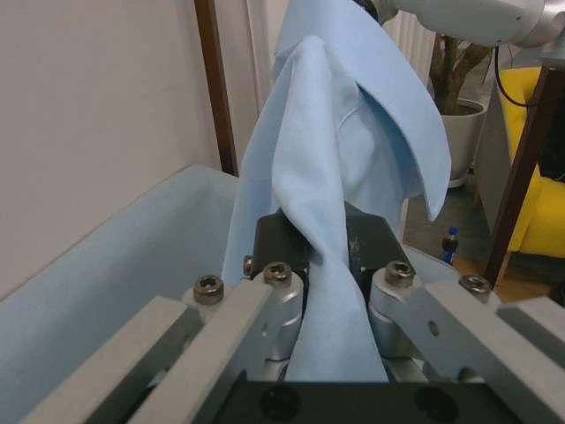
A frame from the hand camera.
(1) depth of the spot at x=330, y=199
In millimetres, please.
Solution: Close to 158 mm.
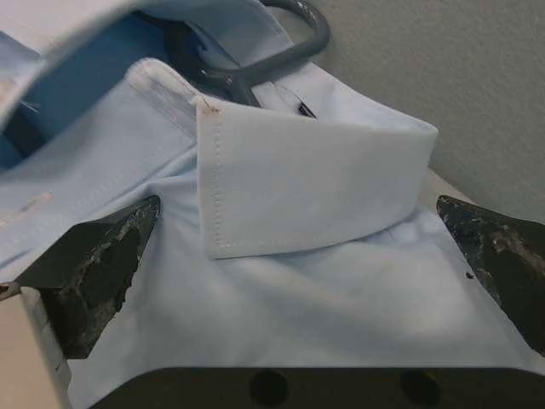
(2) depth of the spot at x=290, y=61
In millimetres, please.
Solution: Close to 170 mm.
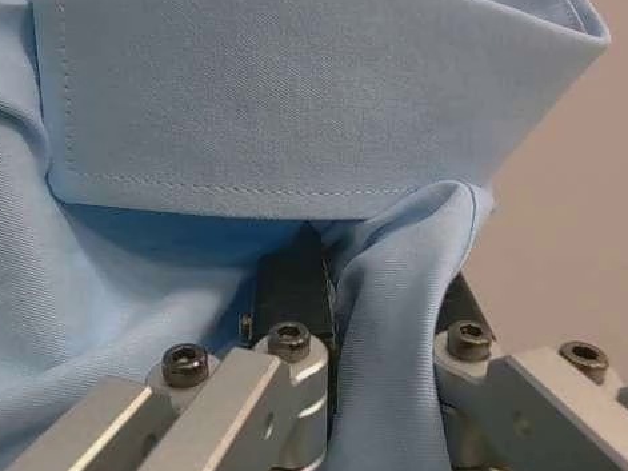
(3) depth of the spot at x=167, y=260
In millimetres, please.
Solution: Close to 196 mm.
